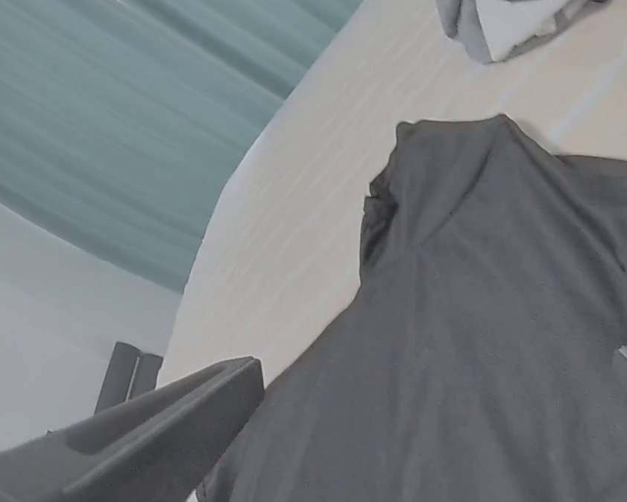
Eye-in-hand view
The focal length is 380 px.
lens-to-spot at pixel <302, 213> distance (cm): 59.0
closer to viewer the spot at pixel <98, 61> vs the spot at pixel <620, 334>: spot at pixel <620, 334>
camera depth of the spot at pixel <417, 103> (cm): 40.7
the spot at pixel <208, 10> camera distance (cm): 140.5
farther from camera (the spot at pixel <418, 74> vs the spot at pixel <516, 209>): spot at pixel <418, 74>
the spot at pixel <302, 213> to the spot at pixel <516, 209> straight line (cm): 40.1
